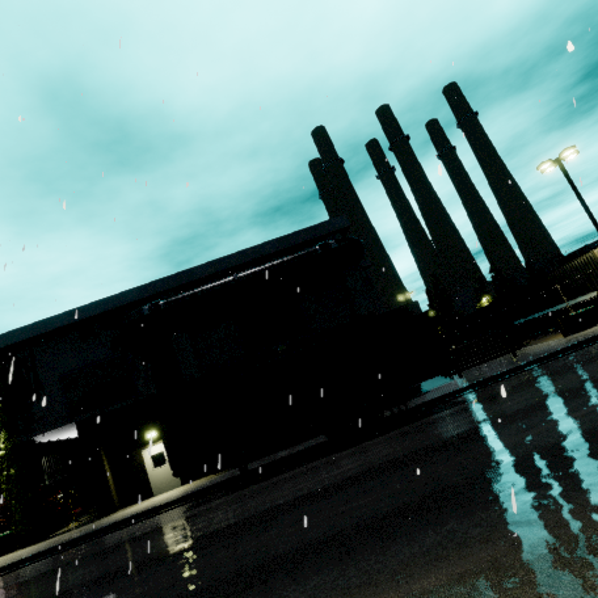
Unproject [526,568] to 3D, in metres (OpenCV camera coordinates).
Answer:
(2.09, 2.49, 3.94)

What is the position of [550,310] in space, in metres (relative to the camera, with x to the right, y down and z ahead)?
(18.80, 0.89, 32.59)

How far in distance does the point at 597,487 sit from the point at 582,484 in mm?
220

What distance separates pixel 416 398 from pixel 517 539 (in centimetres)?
1732

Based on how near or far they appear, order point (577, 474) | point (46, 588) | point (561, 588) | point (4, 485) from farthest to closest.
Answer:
point (4, 485)
point (46, 588)
point (577, 474)
point (561, 588)

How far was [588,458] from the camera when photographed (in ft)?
19.9

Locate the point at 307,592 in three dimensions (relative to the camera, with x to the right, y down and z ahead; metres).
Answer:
(0.09, 3.55, 5.02)

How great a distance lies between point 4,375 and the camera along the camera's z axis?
848 inches

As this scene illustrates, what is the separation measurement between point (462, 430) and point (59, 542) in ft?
54.7

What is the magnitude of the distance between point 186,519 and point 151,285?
521 inches

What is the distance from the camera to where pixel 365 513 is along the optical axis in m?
7.17

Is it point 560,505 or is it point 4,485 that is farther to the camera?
point 4,485

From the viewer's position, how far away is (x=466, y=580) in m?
4.09

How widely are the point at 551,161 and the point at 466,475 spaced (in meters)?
24.9

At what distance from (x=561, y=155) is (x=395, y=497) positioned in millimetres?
25630

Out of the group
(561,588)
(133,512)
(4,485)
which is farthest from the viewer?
(4,485)

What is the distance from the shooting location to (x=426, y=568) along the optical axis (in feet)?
15.0

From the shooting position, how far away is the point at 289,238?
23.5 meters

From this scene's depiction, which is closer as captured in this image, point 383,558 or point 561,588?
point 561,588

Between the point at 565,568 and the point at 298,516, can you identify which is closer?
the point at 565,568

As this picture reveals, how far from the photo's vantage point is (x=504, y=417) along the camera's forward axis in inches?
420

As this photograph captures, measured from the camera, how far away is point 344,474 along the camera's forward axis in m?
11.0

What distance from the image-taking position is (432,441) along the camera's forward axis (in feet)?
36.1
